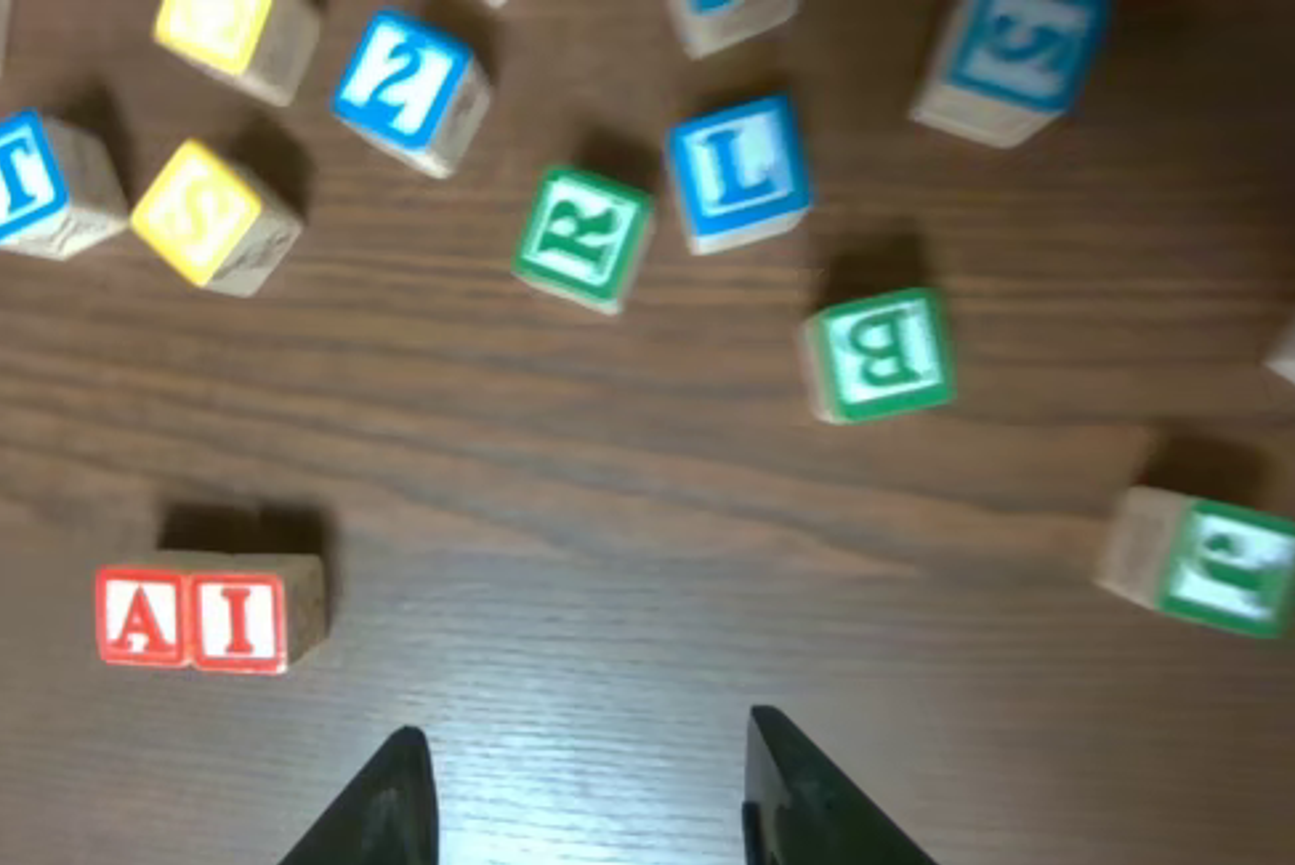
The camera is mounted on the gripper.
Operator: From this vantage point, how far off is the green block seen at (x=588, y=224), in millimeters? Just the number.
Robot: 229
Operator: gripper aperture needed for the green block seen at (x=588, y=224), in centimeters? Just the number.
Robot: 3.1
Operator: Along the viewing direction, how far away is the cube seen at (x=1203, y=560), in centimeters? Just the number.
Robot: 21.7
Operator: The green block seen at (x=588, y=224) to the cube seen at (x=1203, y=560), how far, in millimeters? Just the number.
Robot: 179
